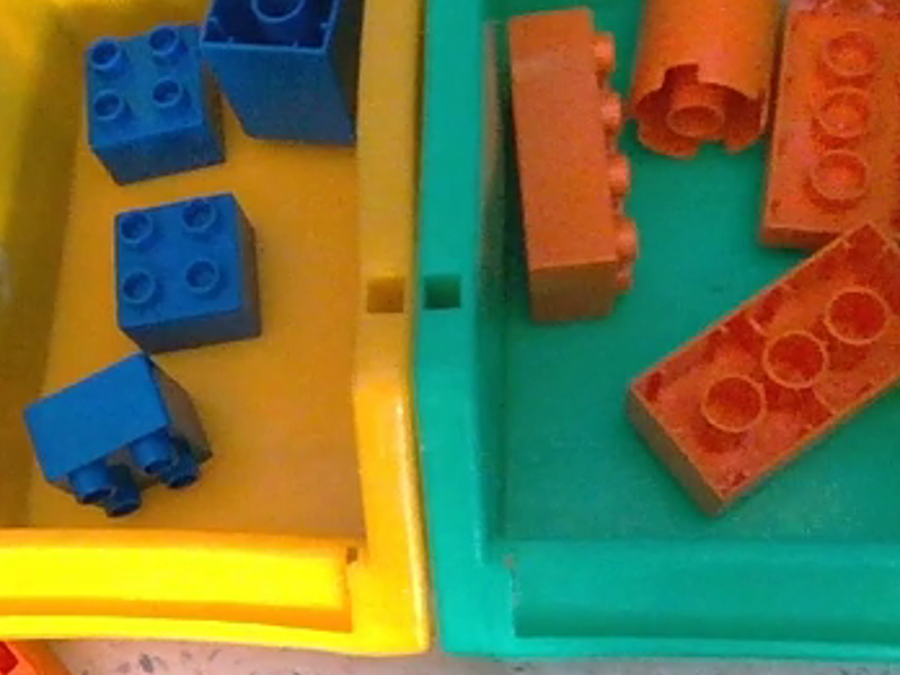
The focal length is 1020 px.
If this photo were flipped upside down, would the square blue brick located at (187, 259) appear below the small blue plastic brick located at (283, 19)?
No
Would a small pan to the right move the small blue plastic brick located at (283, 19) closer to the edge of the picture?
Yes
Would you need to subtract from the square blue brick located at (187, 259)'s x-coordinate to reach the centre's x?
No
